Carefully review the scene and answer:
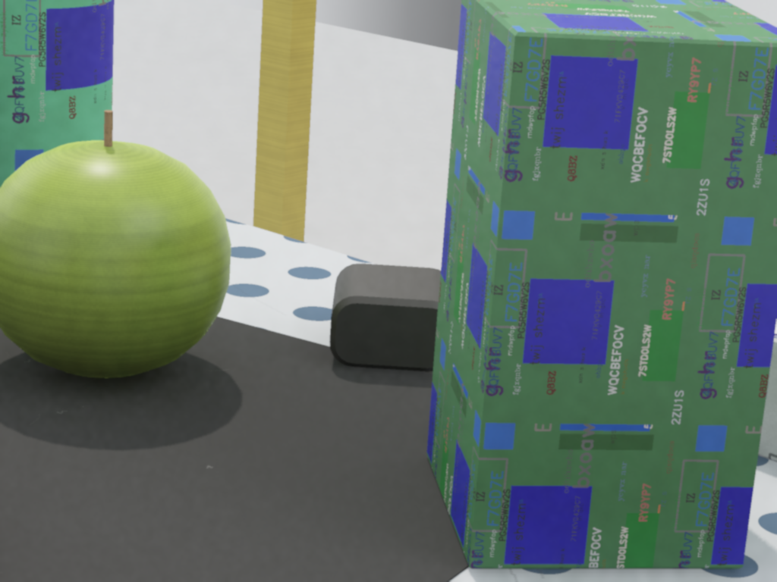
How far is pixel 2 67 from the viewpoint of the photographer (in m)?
0.613

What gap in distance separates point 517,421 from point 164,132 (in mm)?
4209

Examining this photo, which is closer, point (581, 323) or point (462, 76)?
point (581, 323)

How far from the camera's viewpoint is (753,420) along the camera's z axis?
426 mm

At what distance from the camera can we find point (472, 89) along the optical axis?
0.438 m

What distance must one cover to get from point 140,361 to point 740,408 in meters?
0.178

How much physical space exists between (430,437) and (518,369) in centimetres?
7.7

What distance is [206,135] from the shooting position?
14.966 feet

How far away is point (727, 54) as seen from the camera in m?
0.398

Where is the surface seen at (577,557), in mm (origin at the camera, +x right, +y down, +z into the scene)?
(45, 63, 431)

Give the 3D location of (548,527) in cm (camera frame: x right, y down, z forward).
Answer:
(3.8, 5.6, 42.8)

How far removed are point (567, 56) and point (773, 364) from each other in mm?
145

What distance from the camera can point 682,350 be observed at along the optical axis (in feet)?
1.372

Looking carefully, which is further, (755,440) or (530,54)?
(755,440)

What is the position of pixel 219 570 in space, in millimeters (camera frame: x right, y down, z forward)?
(-39, 65, 421)

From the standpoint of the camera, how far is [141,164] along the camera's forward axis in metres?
0.513

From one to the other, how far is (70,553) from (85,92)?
24.5 centimetres

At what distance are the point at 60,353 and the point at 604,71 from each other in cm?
19.2

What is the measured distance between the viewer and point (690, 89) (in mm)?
399

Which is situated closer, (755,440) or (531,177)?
(531,177)

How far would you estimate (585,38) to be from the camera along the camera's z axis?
0.393m
